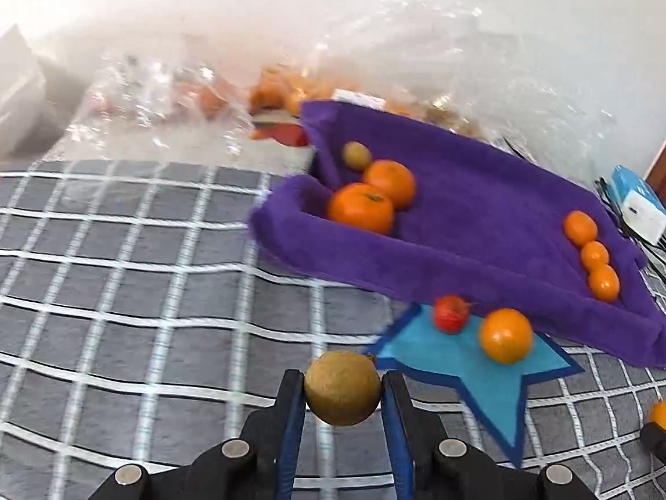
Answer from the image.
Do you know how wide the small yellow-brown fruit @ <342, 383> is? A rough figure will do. around 1 inch
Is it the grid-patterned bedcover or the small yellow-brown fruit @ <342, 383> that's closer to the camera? the small yellow-brown fruit
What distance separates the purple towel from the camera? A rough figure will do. around 11 inches
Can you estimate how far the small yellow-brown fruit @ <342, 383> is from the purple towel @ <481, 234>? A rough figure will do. around 9 inches
